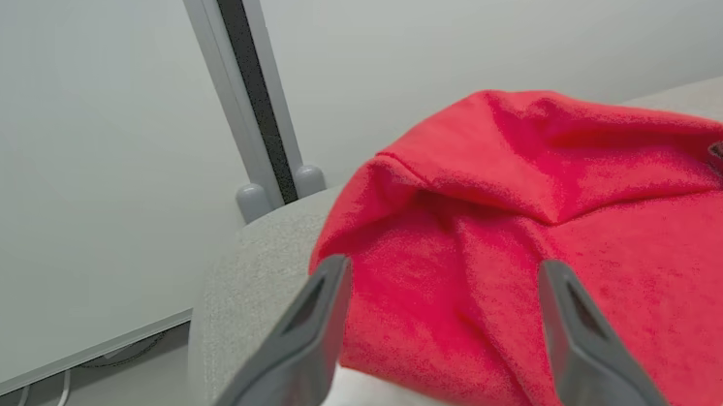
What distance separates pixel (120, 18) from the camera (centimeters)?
Roughly 54.1 cm from the viewpoint.
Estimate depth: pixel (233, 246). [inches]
15.7 in from the camera.
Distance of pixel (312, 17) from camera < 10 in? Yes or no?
No.
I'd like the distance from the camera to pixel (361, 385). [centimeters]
Approximately 20.8 cm.
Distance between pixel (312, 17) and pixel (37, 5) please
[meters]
About 0.265 m.
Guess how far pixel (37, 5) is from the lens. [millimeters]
513 mm from the camera.
